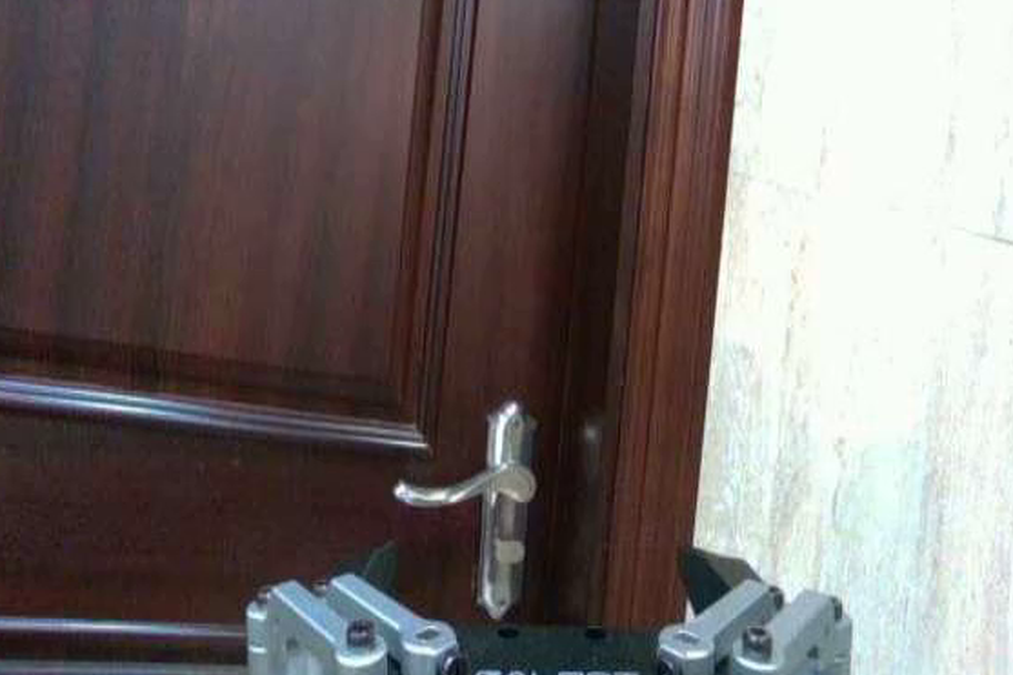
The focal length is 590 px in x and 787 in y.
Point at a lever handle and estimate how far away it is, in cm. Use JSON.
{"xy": [510, 479], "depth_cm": 48.4}
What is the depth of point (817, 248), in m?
0.494
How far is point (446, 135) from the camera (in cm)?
51.3
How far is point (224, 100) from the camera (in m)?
0.469
